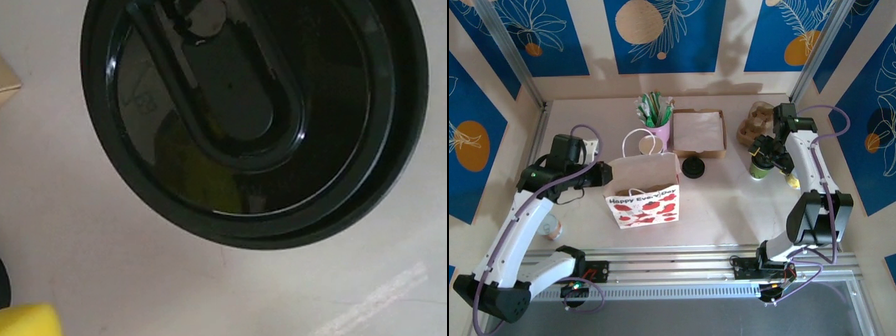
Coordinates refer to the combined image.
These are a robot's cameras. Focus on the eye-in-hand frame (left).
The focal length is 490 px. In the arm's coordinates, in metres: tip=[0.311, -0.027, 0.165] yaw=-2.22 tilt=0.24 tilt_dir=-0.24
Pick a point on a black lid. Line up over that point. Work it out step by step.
Black lid: pixel (254, 67)
Spot straight below the gripper: (319, 244)
Offset right in the image ≈ -0.015 m
Offset up in the image ≈ 0.048 m
Image right, in the arm's axes = (cos(yaw), sin(yaw)) = (cos(-2.22), sin(-2.22)) = (-0.605, -0.797)
Image up, in the arm's axes = (-sin(yaw), cos(yaw)) = (0.797, -0.605)
Move = offset right × image right + offset up × image up = -0.015 × (-0.605, -0.797) + 0.048 × (0.797, -0.605) = (0.047, -0.017) m
Goal = tip + move = (0.311, -0.027) + (0.047, -0.017) = (0.358, -0.044) m
Length of the move = √(0.047² + (-0.017)²) = 0.050 m
Lined up already (within 0.02 m)? 0.050 ≥ 0.02, so no
